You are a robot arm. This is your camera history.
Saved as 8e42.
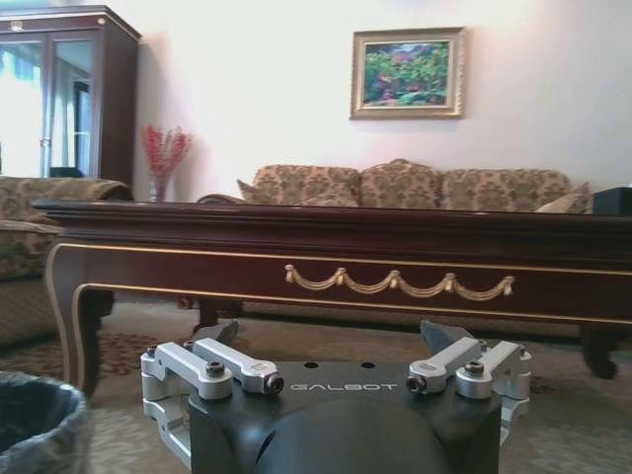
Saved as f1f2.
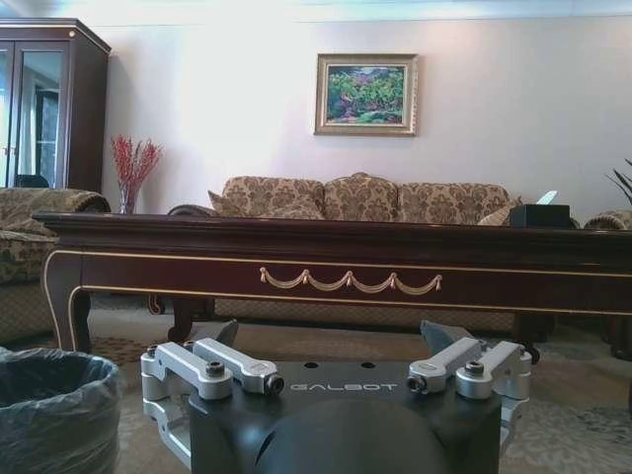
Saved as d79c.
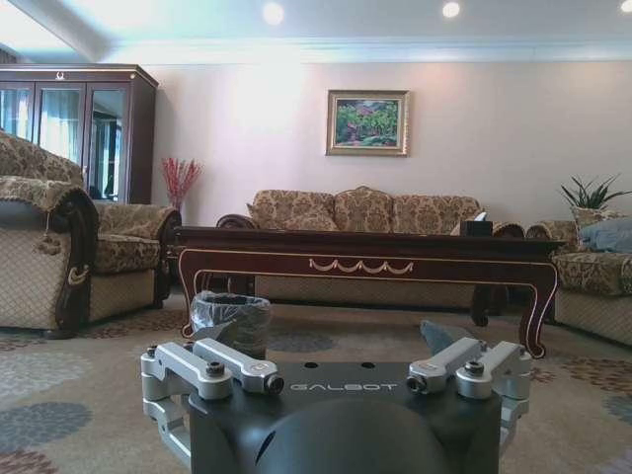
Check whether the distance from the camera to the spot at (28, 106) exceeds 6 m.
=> no
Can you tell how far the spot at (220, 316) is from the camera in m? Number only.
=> 1.09
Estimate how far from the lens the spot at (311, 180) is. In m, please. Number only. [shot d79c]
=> 3.85
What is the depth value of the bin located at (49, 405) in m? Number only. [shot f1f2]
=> 0.42
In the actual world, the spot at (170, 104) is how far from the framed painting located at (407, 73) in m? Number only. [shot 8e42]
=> 1.90
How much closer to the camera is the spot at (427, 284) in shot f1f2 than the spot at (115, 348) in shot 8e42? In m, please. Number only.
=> 0.49
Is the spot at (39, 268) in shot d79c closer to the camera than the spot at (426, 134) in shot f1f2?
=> yes
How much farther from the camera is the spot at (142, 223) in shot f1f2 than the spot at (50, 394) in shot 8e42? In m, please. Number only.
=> 0.54
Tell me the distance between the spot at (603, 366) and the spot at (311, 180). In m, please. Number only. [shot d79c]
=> 2.82
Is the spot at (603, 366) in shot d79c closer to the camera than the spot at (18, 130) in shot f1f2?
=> yes
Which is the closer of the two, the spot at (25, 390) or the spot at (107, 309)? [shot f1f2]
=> spot at (25, 390)
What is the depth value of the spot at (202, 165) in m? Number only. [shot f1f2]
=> 3.19
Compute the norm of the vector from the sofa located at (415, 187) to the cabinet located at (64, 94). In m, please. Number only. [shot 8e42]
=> 2.71
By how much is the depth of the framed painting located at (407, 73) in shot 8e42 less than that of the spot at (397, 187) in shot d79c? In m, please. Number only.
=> 0.95
